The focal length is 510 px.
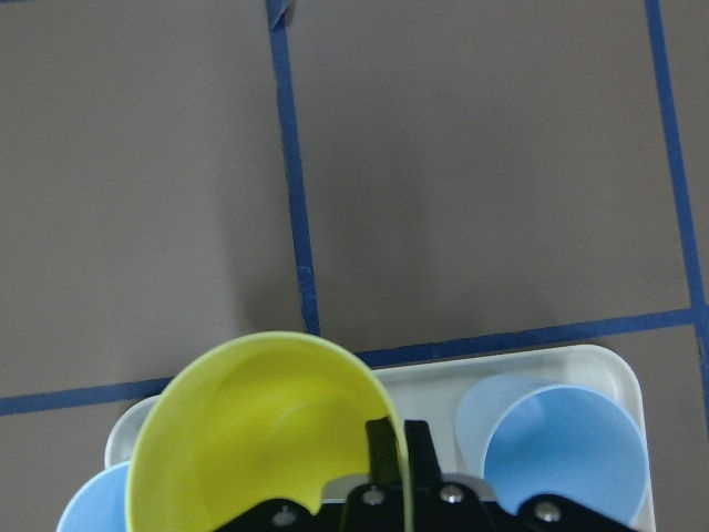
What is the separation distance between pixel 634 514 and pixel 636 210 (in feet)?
0.584

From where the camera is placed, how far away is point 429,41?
302mm

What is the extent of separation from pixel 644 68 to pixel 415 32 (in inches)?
5.68

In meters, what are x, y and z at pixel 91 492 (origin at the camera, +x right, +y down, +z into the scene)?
(-0.111, 0.095, 0.212)

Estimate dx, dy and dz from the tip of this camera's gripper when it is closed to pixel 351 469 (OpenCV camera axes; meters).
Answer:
(-0.015, 0.024, 0.047)

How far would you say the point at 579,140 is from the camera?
1.018 ft

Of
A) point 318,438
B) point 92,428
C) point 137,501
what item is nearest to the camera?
point 137,501

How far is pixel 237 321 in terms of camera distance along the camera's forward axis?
28.7 centimetres

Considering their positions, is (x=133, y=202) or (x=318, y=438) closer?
(x=318, y=438)

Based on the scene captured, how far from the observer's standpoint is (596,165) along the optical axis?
311 millimetres

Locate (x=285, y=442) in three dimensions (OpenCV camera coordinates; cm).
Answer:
(-3.1, 7.3, 21.1)

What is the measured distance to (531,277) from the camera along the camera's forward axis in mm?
305

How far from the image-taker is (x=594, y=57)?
31.2 cm

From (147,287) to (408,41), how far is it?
205 millimetres

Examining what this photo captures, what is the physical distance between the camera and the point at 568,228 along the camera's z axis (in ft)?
1.011

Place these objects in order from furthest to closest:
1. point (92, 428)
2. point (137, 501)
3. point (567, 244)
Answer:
point (567, 244) → point (92, 428) → point (137, 501)

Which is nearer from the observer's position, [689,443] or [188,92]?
[188,92]

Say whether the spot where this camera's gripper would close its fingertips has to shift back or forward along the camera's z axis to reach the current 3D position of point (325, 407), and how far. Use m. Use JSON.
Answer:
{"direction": "forward", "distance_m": 0.053}

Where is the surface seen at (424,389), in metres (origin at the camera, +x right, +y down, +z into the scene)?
(0.037, 0.071, 0.293)

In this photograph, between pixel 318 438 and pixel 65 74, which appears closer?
pixel 318 438

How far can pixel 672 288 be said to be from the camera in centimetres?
31.4

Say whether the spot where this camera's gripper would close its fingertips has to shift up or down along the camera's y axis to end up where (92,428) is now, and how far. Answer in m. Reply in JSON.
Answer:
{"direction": "down", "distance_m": 0.030}

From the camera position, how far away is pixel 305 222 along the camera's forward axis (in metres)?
0.292

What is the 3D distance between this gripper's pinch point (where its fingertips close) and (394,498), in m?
0.048

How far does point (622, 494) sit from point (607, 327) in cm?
11.2

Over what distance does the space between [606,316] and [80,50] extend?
34.0cm

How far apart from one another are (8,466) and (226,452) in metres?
0.164
